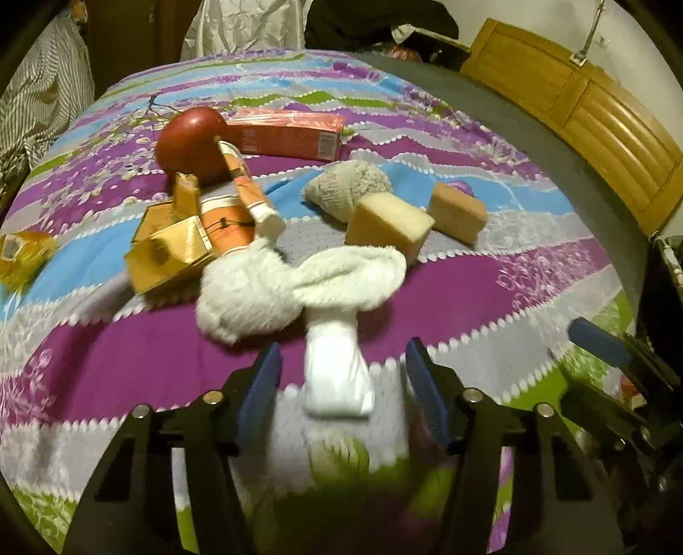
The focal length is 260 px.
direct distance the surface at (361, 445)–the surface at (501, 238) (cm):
22.2
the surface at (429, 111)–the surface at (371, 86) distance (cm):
14.4
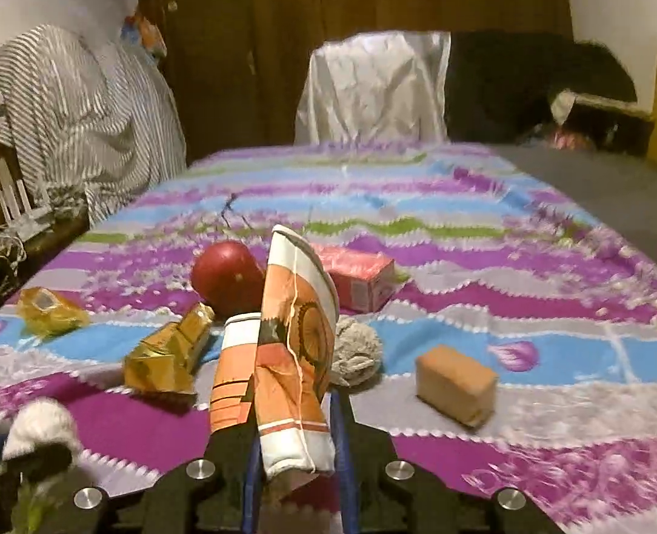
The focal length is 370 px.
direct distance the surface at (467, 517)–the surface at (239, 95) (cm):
265.4
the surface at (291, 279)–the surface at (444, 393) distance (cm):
12.5
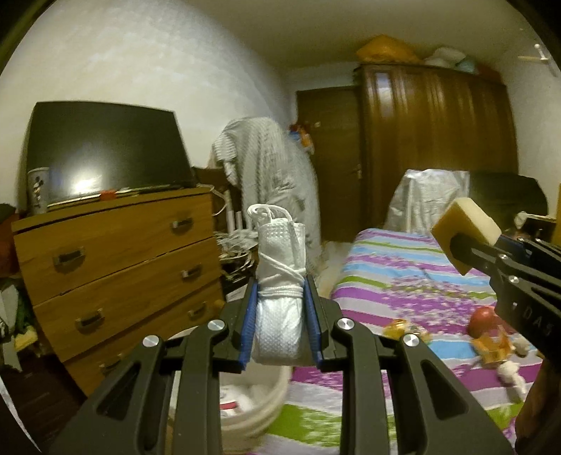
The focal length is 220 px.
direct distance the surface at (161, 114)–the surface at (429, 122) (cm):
225.8
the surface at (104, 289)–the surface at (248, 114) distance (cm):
177.6
